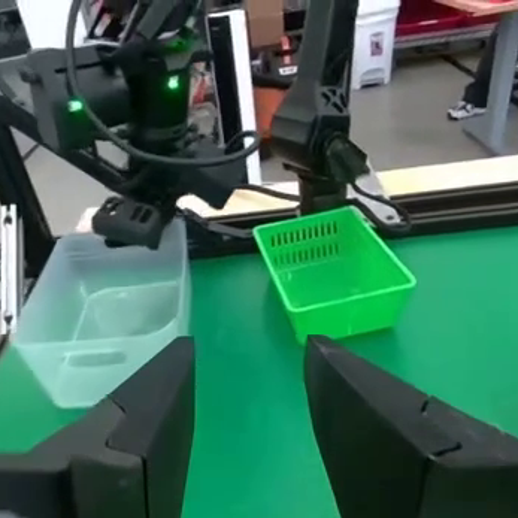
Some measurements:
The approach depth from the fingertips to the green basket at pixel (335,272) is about 39.5 centimeters.
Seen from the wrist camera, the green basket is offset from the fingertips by 13.2 centimeters right.
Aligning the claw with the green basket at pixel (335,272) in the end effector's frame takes 13.2 centimeters right and 12.9 centimeters down.
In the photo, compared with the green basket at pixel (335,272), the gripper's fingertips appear lower.
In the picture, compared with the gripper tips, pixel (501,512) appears lower.
